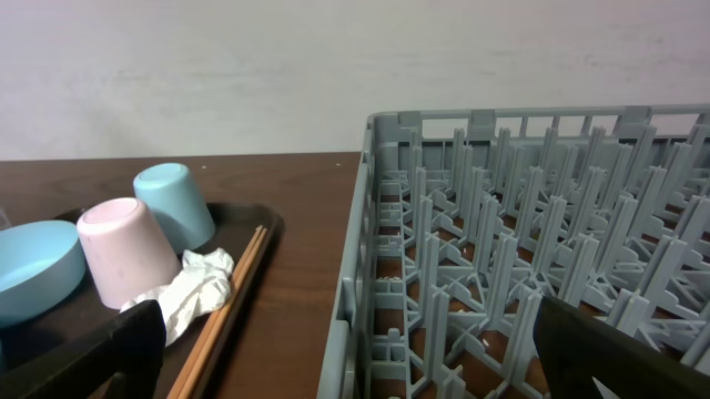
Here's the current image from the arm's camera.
1. Would you say the spot at pixel (72, 284) sits under 20 cm away from the camera? Answer in JSON.
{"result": false}
2. Is the spot at pixel (696, 135) less than 90 cm away from where the picture was taken? Answer in JSON.
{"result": true}
3. If you stretched a string from the spot at pixel (681, 286) straight to the spot at pixel (402, 125), how long would it be (centimetres)? Answer in JSON.
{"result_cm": 32.5}
4. Which one is closer up, the spot at pixel (681, 286) or the spot at pixel (141, 84)? Answer in JSON.
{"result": "spot at pixel (681, 286)"}
5. I want to know how far the spot at pixel (636, 136) is from the camera. Give it in centimetres. Answer in JSON.
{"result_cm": 45.0}
6. How far apart, point to point, are the spot at pixel (494, 222) and the spot at pixel (636, 136) (centimetres)? Answer in JSON.
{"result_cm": 29.6}
7. Is the spot at pixel (494, 222) at a shallower depth than the spot at pixel (402, 125)? Answer in JSON.
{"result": true}
